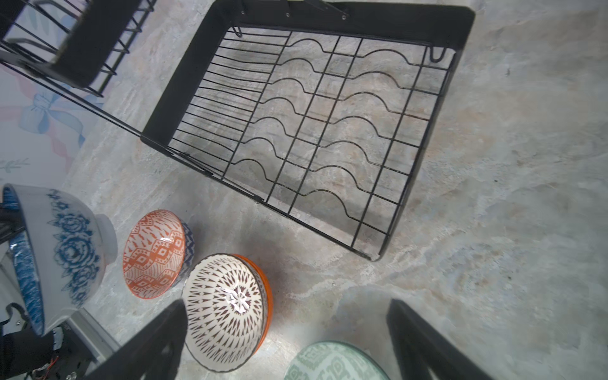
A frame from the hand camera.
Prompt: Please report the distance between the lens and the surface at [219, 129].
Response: 15.6 in from the camera.

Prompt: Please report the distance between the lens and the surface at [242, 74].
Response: 16.1 in from the camera.

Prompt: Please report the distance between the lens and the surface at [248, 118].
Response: 14.8 in from the camera.

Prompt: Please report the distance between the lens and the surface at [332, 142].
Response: 12.2 in from the camera.

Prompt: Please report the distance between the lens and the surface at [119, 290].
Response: 15.1 in from the camera.

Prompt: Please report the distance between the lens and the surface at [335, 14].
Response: 12.1 in from the camera.

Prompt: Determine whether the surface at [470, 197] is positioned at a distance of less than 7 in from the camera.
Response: no

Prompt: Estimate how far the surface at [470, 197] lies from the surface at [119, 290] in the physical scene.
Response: Estimated: 22.0 in.

